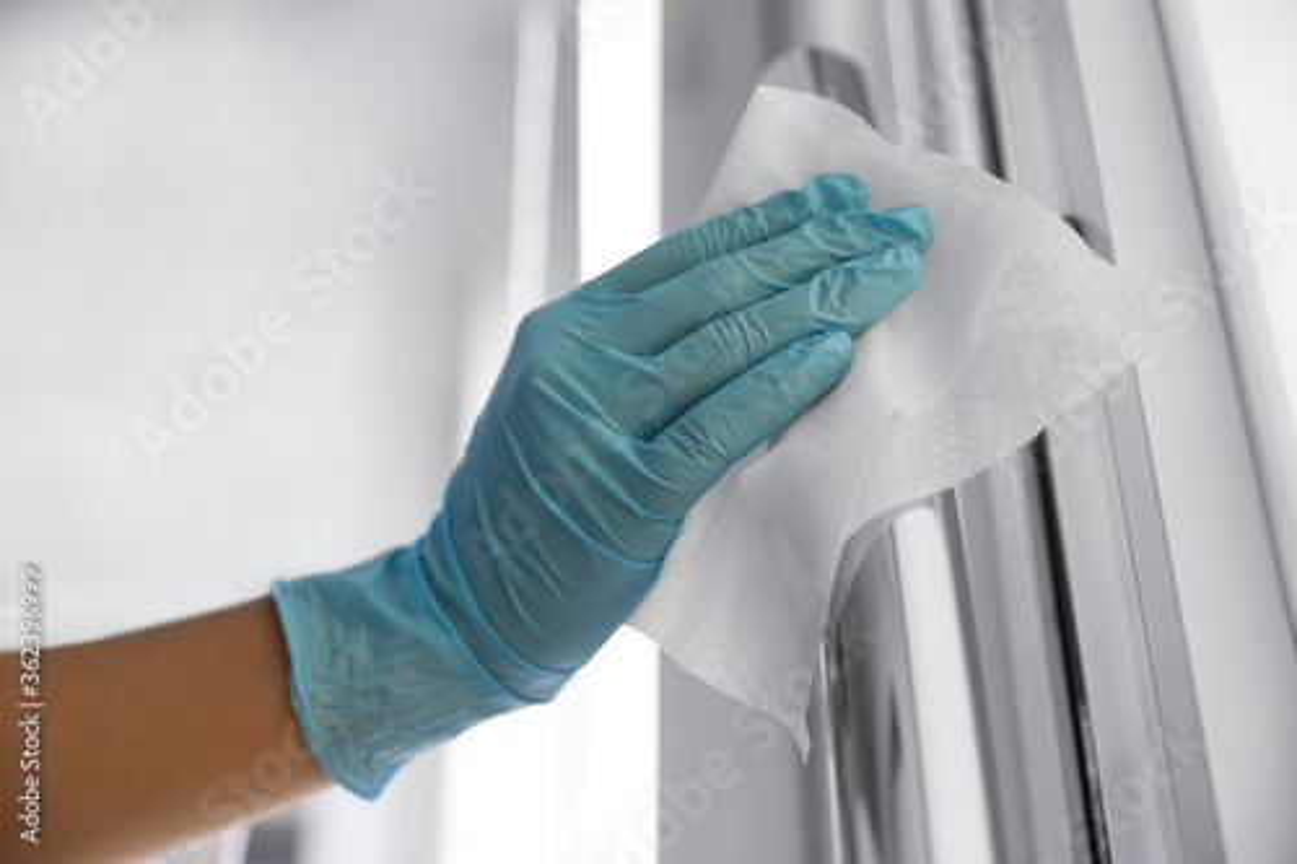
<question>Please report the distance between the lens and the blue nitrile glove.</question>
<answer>Estimated at 45cm.</answer>
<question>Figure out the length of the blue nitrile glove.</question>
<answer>Looks like 23cm.</answer>
